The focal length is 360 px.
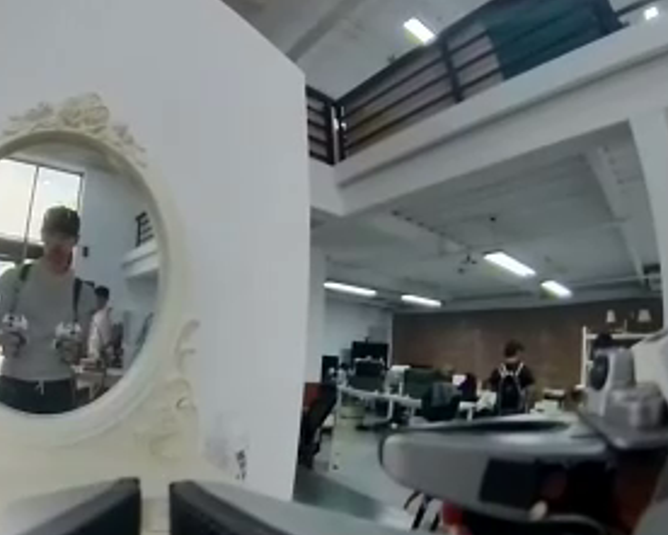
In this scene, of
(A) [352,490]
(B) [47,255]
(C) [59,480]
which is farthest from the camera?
(A) [352,490]

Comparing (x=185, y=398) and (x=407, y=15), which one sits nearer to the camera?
(x=185, y=398)

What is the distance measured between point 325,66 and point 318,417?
4.402m

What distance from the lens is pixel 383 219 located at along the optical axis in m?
3.915

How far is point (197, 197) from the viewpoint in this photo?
2.563 ft

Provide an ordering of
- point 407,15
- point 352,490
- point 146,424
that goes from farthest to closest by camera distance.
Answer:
point 407,15
point 352,490
point 146,424

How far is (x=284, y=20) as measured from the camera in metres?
4.394

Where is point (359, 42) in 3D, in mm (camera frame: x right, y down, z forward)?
(561, -3129, 5107)

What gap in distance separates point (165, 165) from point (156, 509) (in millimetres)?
704

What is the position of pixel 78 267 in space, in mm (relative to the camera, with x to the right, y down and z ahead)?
(-474, -8, 578)

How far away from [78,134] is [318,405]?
3691 millimetres

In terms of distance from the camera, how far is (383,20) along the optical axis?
4.841 m

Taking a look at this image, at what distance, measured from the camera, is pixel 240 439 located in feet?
2.364

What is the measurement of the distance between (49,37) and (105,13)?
172 millimetres

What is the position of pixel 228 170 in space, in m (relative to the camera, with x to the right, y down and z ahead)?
(-0.242, -0.242, 0.869)

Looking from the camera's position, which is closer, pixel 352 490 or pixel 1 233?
pixel 1 233

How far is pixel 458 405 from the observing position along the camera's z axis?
4.748 meters

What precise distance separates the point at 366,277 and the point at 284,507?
5.313 m

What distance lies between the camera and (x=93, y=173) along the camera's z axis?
619mm

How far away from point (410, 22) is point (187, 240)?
5.482m

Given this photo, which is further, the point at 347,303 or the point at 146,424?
the point at 347,303

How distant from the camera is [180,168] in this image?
757 millimetres

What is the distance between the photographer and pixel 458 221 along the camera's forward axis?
166.56 inches
